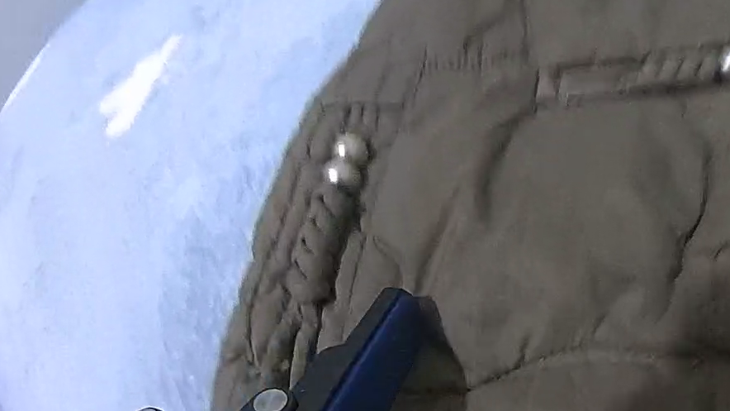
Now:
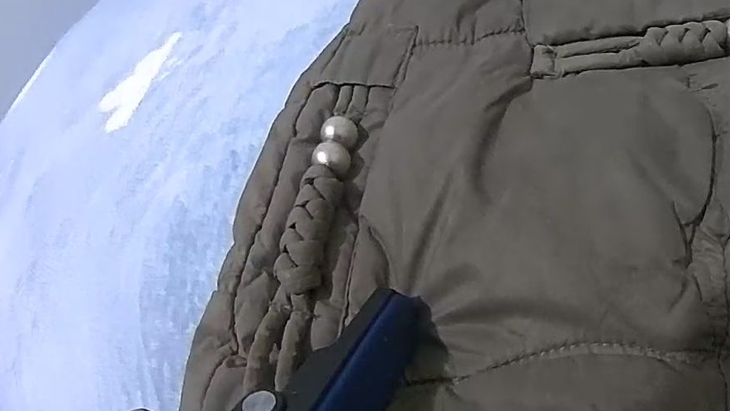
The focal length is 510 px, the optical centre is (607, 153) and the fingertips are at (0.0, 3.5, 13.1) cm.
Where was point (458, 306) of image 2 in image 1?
[463, 310]
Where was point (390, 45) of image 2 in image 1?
[399, 67]
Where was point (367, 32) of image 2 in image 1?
[376, 54]
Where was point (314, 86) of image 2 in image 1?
[325, 105]
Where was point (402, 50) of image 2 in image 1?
[411, 72]
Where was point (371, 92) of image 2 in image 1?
[381, 112]
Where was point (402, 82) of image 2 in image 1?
[411, 103]
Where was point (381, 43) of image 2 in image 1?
[391, 65]
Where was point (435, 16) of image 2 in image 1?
[443, 40]
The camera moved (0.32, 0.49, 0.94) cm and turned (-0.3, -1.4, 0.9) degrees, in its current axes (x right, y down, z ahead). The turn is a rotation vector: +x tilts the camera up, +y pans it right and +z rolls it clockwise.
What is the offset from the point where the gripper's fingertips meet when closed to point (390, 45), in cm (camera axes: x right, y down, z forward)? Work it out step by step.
In image 1: (399, 67)
Lens distortion: large, but it mostly cancels out here
With the camera's turn undone = (399, 67) rotated by (0.3, 1.4, -0.9) degrees = (412, 68)
Parallax in y = 68 - 45 = 23 px
Pixels from centre = 68 - 153 = -85 px
Depth = (focal length * move down - pixels from centre * move ahead) / parallax = (510 * 0.49 - (-85) * 0.94) / 23 = (249.9 - (-79.9)) / 23 = 329.8 / 23 = 14.3 cm
Right of the camera: about -6.6 cm
Down from the camera: about -3.3 cm
From the fingertips = (right, down, depth) - fingertips = (-6.6, -3.3, 14.3) - (0.0, 3.5, 13.1) = (-6.6, -6.8, 1.2) cm
Would the fingertips close on that exact spot? no
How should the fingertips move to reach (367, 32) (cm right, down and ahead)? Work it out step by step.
In image 1: (376, 54)
Lens distortion: too large to triangulate
Depth by eye: about 15.1 cm
Right of the camera: about -7.9 cm
Down from the camera: about -4.0 cm
From the fingertips = (right, down, depth) - fingertips = (-7.9, -4.0, 15.1) - (0.0, 3.5, 13.1) = (-7.9, -7.5, 2.0) cm
Would the fingertips close on that exact spot? no
